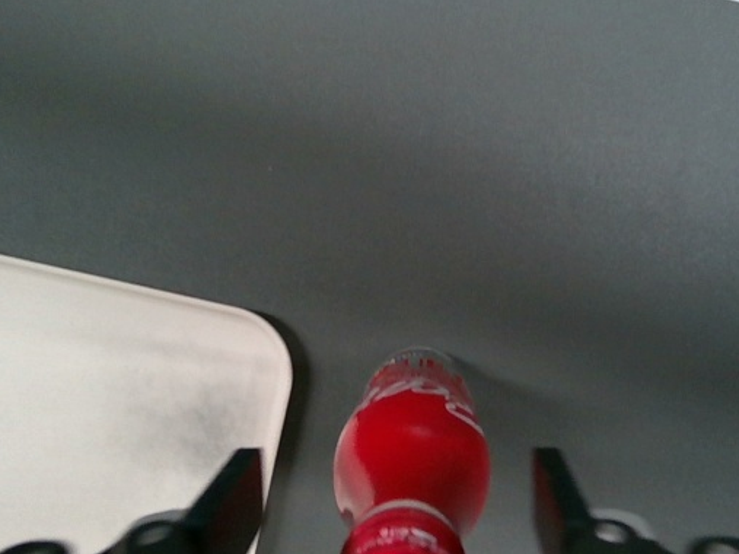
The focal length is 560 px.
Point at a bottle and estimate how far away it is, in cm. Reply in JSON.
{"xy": [411, 470], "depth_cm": 16.2}
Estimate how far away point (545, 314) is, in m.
0.291
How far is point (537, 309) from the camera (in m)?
0.290
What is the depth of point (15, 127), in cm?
28.2
